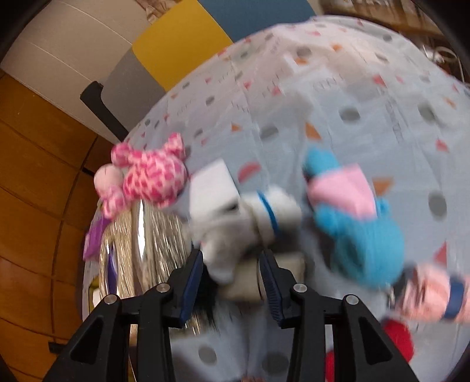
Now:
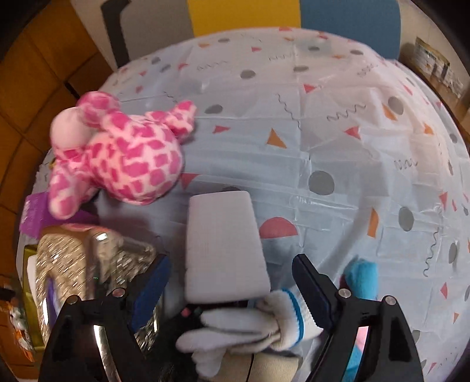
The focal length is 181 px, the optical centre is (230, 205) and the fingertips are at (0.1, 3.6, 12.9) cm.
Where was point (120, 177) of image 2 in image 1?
[147, 183]
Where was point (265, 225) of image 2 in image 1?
[240, 173]
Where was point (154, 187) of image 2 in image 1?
[169, 183]
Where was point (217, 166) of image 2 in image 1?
[206, 160]
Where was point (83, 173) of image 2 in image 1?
[125, 198]
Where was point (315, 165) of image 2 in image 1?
[261, 124]
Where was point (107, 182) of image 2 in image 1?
[141, 194]
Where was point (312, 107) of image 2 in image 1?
[253, 94]
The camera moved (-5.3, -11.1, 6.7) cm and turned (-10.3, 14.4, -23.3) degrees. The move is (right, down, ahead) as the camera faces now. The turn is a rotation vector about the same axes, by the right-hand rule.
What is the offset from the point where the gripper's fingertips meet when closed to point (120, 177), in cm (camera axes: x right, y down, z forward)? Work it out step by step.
Same point in image 1: (147, 183)
Lens distortion: too large to triangulate
Estimated depth ≈ 14.1 cm
Right of the camera ≈ -10.0 cm
Down from the camera ≈ -2.6 cm
From the fingertips = (right, down, depth) - fingertips = (-10.0, -2.6, 14.1) - (0.1, 3.6, 12.9) = (-10.1, -6.2, 1.2) cm
Between the fingers? no
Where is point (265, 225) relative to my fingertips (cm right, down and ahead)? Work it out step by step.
Same point in image 1: (240, 173)
Lens distortion: small
With the camera's turn undone = (240, 173) rotated by (10.3, -14.4, 23.3) degrees = (214, 136)
Shift in y = 136 - 225 = -89 px
Pixels from centre = 136 - 205 = -69 px
Depth = (focal length * move down - pixels from centre * move ahead) / shift = (181 * (-11.1) - (-69) * 6.7) / (-89) = (-2009.1 - (-462.3)) / (-89) = -1546.8 / (-89) = 17.4 cm
Right of the camera = (x - centre x) * depth / focal length = (265 - 230) * 17.4 / 181 = 3.4 cm
Down from the camera = (y - centre y) * depth / focal length = (225 - 205) * 17.4 / 181 = 1.9 cm
From the fingertips = (right, down, depth) - fingertips = (3.4, 1.9, 17.4) - (0.1, 3.6, 12.9) = (3.3, -1.7, 4.5) cm
Between the fingers? no
